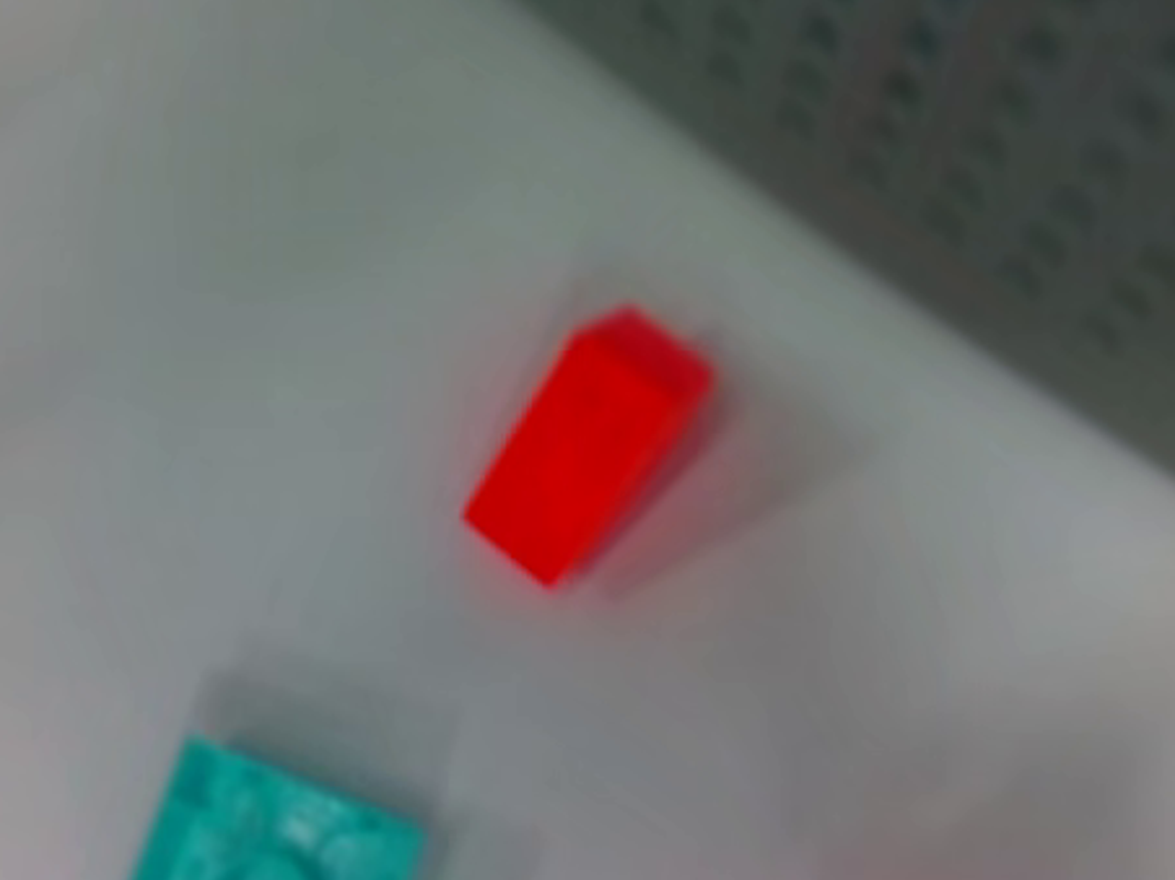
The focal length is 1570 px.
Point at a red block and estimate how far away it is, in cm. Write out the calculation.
Location: (590, 445)
Endpoints: (515, 559), (663, 330)
Size in pixels = √((663 - 515)² + (559 - 330)²) = 273 px
Physical size ≈ 3.6 cm
Distance from the camera = focal length × physical size / size in pixels = 1570 × 3.6 / 273 = 20.7 cm
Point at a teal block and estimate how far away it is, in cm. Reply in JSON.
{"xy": [268, 857], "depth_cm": 19.5}
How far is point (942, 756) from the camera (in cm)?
20.2
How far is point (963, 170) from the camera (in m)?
0.160
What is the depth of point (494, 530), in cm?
20.3
